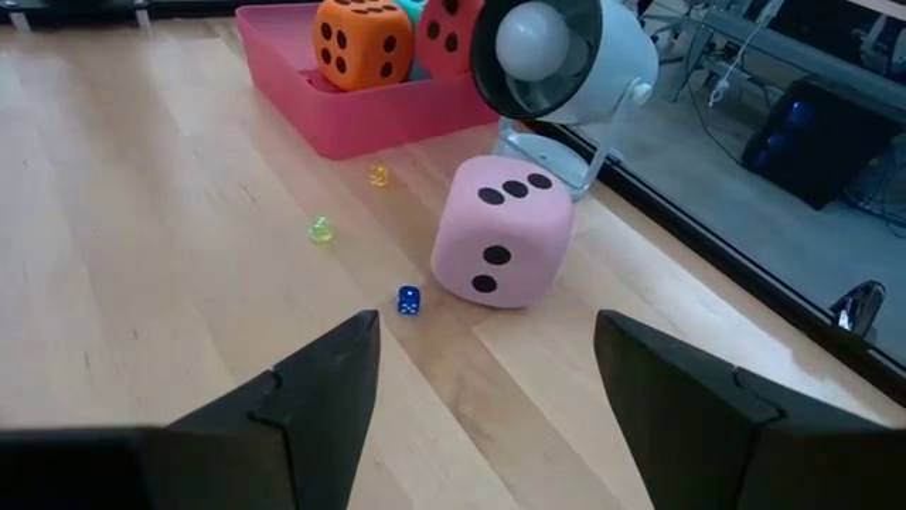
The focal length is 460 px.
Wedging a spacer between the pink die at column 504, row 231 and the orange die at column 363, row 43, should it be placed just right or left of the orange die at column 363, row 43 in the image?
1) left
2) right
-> 2) right
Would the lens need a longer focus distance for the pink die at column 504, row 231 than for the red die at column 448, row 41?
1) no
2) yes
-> 1) no
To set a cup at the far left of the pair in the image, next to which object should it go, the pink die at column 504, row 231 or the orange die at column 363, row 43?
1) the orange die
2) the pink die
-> 1) the orange die
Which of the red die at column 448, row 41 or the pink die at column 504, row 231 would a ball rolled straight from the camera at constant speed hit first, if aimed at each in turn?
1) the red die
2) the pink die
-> 2) the pink die
